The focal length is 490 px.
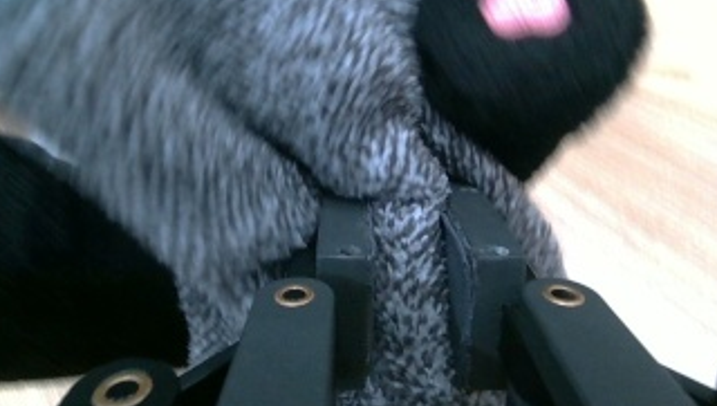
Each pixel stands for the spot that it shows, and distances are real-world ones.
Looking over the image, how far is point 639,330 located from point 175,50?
153 millimetres

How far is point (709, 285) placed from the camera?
15.4 centimetres

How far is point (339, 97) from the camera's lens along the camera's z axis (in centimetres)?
8.7

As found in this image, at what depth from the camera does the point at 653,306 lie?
154mm

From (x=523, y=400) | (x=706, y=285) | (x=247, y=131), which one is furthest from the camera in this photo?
(x=706, y=285)

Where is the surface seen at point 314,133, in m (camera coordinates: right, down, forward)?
(-0.008, -0.013, 0.089)

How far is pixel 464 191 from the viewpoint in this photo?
9.6cm

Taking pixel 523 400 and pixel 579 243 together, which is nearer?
pixel 523 400

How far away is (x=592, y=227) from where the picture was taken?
170 millimetres

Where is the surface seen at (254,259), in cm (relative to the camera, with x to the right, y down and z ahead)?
(-2.0, 1.1, 9.2)

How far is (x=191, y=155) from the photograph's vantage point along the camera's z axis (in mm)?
90

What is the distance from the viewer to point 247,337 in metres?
0.062

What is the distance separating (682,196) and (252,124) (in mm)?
155

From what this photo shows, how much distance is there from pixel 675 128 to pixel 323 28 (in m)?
0.158

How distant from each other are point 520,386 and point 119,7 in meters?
0.091

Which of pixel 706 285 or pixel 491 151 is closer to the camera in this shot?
pixel 491 151

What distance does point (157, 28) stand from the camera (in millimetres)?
87

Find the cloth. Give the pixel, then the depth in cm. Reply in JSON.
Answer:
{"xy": [256, 90], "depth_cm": 8.9}
